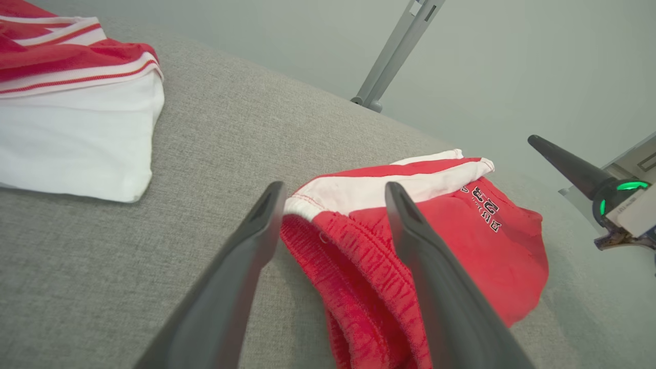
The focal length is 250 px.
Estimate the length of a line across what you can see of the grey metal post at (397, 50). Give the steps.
Actual size ~ 5.6 cm
Edge pixels: (385, 43), (407, 56)
Apparent size = sqrt((407 - 385)**2 + (56 - 43)**2) = 26 px
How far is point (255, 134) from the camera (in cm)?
20.6
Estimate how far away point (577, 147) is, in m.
0.75
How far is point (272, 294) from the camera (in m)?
0.14
